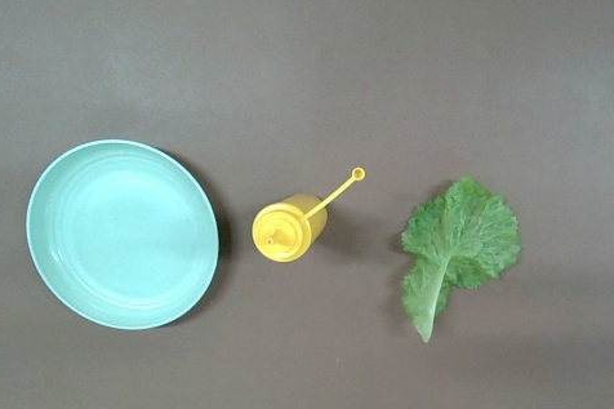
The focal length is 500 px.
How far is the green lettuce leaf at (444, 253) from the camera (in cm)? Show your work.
True size: about 14.3 cm
Edge pixels: (403, 291), (504, 201)
Apparent size = sqrt((504 - 403)^2 + (291 - 201)^2) = 135 px
Depth = focal length * true size / apparent size = 500 * 14.3 / 135 = 53.0 cm
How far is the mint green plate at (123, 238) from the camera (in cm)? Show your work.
True size: about 20.0 cm
Edge pixels: (52, 164), (193, 305)
Apparent size = sqrt((193 - 52)^2 + (305 - 164)^2) = 199 px
Depth = focal length * true size / apparent size = 500 * 20.0 / 199 = 50.3 cm
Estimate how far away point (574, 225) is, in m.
0.54
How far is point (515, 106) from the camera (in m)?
0.52
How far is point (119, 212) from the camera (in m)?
0.53
